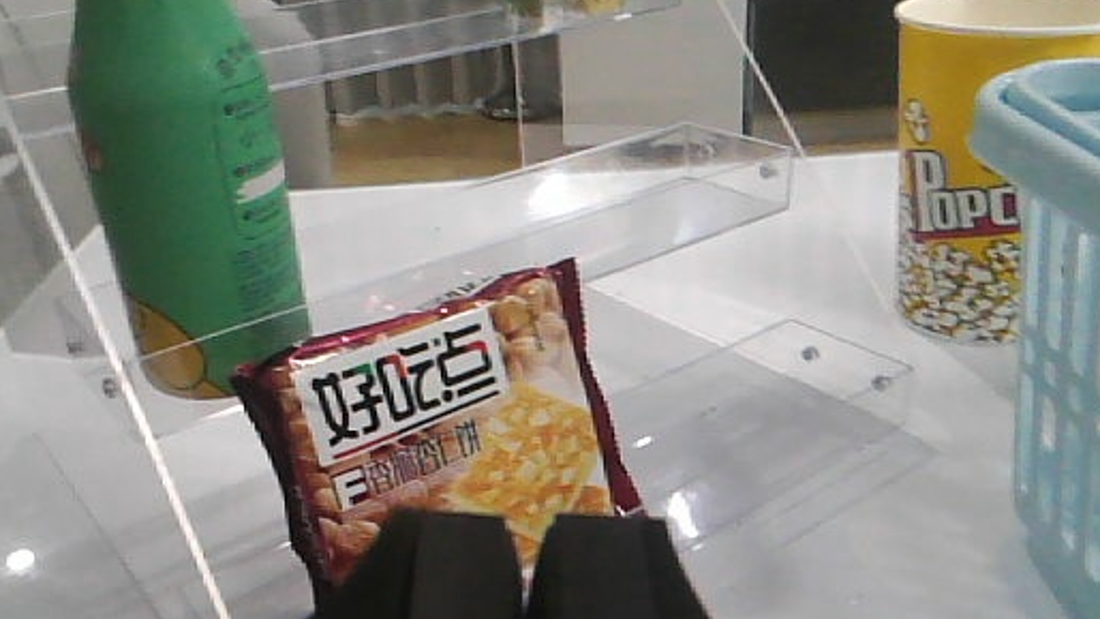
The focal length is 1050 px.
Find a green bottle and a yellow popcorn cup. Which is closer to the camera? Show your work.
Green bottle: at (182, 142), depth ≈ 34.6 cm
Yellow popcorn cup: at (946, 114), depth ≈ 55.4 cm
Compare the depths: 34.6 < 55.4
Closer to the camera: green bottle
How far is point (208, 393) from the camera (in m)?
0.383
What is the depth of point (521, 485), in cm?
40.2
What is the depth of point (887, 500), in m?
0.477
